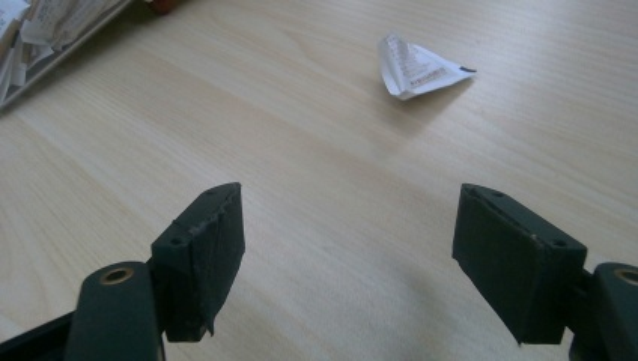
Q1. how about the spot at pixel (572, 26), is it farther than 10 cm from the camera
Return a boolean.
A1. true

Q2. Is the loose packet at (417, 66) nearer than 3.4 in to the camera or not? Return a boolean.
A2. false

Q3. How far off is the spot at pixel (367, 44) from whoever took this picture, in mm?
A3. 214

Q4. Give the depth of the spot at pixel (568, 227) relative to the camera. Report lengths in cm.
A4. 13.4

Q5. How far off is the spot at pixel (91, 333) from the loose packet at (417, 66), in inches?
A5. 7.0

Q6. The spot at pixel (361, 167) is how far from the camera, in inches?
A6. 6.1

